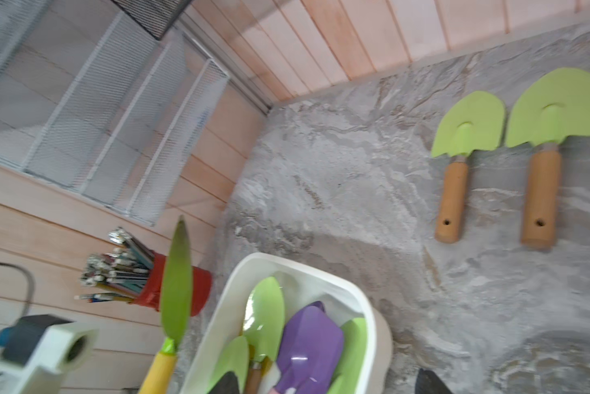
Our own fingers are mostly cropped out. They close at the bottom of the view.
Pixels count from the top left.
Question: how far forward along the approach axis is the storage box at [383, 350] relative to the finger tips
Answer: 10.9 cm

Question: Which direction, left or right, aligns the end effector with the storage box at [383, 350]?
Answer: right

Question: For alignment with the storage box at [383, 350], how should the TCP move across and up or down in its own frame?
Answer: 4.5 cm right, then 10.7 cm down

